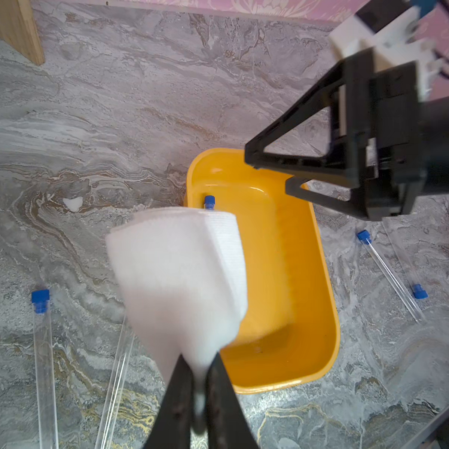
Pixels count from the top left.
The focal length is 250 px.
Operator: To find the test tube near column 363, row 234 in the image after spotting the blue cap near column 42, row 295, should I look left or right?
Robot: Right
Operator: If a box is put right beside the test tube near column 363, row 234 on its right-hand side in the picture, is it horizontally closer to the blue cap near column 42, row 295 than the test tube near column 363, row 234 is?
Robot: No
